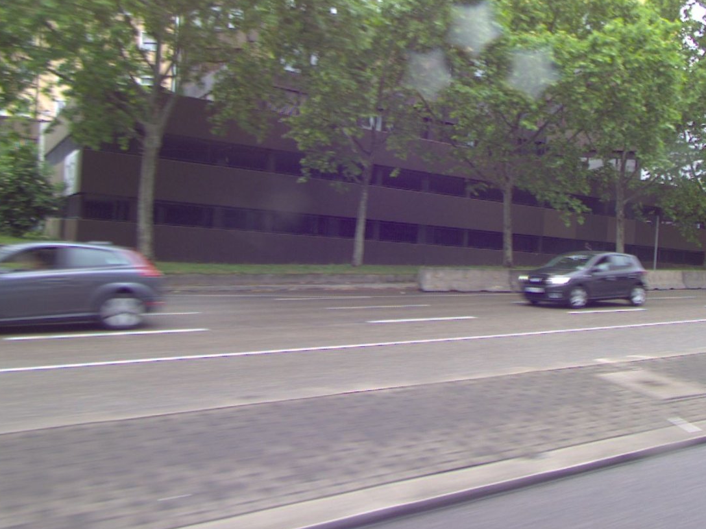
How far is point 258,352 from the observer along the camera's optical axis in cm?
814

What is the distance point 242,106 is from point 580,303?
14750 mm

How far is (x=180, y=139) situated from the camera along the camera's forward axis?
3000 centimetres

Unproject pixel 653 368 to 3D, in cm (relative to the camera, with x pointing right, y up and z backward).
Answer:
(333, -111, -697)

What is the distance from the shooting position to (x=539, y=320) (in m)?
12.5

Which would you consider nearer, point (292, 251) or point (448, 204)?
point (292, 251)

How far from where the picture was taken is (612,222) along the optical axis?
40.7 metres

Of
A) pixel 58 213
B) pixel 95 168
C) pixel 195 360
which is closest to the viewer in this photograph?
pixel 195 360

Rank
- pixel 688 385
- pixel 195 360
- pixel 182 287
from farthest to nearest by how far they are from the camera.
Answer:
pixel 182 287 > pixel 195 360 > pixel 688 385

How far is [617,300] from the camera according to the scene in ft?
60.4

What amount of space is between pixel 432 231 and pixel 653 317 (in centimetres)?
3000

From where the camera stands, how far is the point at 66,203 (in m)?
27.4

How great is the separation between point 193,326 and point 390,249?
21.7 metres

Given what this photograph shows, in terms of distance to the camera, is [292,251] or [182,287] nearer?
[182,287]

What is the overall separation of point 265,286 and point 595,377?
15292mm

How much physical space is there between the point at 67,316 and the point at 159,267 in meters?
1.61

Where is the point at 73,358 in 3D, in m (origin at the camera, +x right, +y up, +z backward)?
(-3.28, -1.06, -7.69)

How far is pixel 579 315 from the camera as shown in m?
13.6

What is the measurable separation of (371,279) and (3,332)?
46.9 feet

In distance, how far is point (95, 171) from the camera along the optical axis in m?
25.1

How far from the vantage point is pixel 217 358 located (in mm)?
7835

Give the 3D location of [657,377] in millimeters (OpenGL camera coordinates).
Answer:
(3200, -1139, -6594)

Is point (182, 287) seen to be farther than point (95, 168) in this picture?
No
